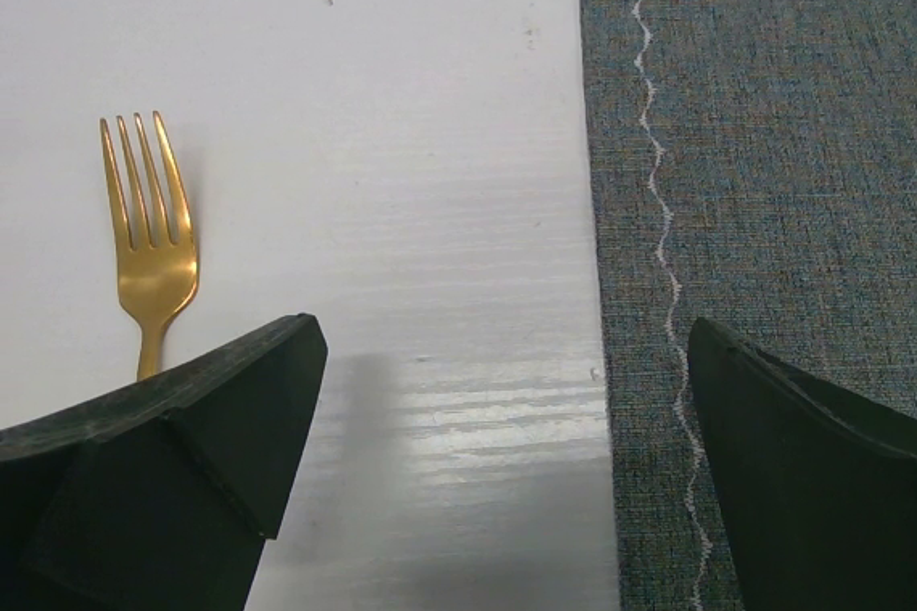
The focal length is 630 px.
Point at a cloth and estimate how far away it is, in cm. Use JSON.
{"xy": [806, 34], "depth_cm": 21.8}
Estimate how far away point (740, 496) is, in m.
0.115
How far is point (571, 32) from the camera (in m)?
0.224
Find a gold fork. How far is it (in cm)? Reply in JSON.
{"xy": [158, 264], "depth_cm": 19.6}
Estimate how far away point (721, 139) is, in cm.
20.6
